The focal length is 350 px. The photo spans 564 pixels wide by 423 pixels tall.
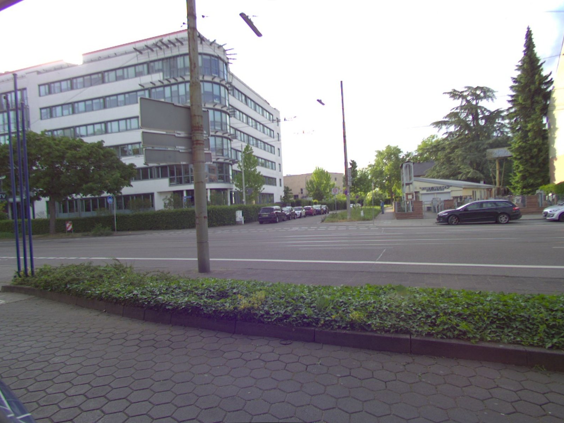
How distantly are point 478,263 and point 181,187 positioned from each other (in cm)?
3632

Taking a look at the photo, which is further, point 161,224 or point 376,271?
point 161,224

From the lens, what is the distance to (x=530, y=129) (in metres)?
39.3

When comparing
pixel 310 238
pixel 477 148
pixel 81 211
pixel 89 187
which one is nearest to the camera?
pixel 310 238

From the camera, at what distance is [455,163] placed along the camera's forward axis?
228 ft

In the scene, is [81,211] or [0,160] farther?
[81,211]

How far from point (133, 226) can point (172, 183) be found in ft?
39.8

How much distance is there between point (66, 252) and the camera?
18.2 m

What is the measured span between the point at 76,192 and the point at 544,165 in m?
48.6

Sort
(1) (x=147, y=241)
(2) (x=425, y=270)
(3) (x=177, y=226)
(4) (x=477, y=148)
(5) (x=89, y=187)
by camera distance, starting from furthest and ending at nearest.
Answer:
(4) (x=477, y=148)
(3) (x=177, y=226)
(5) (x=89, y=187)
(1) (x=147, y=241)
(2) (x=425, y=270)

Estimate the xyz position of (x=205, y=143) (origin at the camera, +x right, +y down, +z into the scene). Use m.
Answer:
(-2.14, -1.83, 9.79)

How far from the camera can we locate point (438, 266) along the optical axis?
30.6 ft

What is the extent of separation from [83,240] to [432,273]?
86.2ft

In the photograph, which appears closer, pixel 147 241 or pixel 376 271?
pixel 376 271

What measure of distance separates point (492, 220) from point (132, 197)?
4162 cm

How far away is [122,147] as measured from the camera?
43.6m

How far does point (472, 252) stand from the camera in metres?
11.1

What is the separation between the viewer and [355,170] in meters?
39.5

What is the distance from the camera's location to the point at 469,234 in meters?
16.0

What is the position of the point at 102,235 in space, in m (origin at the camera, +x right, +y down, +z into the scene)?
(-15.68, 2.07, 30.30)

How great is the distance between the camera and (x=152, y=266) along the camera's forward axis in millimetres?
11792

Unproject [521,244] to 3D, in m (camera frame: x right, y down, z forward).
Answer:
(8.12, 1.07, 12.12)

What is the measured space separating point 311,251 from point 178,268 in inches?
196
